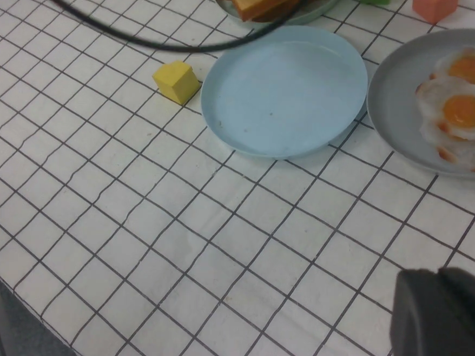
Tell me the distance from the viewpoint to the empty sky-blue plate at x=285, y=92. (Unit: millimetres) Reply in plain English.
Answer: Roughly 559 millimeters.
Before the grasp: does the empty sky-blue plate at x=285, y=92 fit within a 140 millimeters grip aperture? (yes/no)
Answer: no
